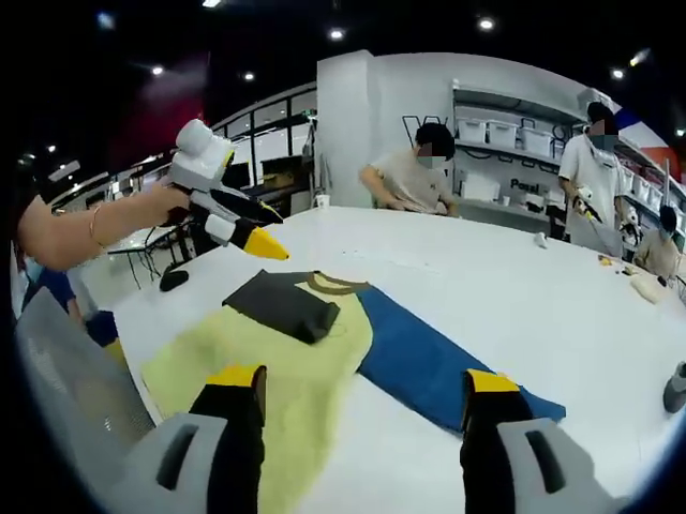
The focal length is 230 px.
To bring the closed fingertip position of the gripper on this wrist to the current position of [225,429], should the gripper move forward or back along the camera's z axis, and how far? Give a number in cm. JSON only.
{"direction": "back", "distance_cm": 7.6}

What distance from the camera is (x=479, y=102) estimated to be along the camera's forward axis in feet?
5.391

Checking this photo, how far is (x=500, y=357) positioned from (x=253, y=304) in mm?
439

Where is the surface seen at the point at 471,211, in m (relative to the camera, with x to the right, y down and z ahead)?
(1.283, -0.619, 2.186)

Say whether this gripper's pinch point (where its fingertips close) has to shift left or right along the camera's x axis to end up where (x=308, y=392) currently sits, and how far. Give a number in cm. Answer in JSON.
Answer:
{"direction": "left", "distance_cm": 6.6}

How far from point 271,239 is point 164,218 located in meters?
0.152

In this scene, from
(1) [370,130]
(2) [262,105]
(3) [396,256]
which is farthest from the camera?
(2) [262,105]

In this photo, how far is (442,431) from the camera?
0.186 metres

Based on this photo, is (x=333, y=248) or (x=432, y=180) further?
(x=432, y=180)

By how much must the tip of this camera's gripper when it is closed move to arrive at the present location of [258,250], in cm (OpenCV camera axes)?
(-10.5, -7.3, 8.4)

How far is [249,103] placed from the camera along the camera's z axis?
3.149 meters

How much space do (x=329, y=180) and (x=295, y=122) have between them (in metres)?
1.694

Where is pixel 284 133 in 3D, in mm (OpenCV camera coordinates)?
(-1221, -2397, 3377)

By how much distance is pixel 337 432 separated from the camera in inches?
7.74

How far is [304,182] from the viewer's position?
2612 millimetres

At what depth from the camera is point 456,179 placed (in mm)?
2163

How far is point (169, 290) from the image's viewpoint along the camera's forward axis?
46.4cm

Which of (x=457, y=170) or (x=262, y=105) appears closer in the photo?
(x=457, y=170)

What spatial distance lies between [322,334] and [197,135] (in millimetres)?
317

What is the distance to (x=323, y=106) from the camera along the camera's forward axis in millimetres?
2325

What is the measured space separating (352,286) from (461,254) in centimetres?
36.3

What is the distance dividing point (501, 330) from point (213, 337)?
49.0 cm

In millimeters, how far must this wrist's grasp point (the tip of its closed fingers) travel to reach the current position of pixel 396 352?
193

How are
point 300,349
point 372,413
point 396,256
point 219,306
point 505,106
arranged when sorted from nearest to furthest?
1. point 372,413
2. point 300,349
3. point 219,306
4. point 396,256
5. point 505,106

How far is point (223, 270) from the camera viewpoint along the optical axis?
562mm

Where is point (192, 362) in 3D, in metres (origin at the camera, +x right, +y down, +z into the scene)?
(-0.251, 0.147, 0.265)

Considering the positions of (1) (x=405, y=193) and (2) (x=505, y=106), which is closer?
(1) (x=405, y=193)
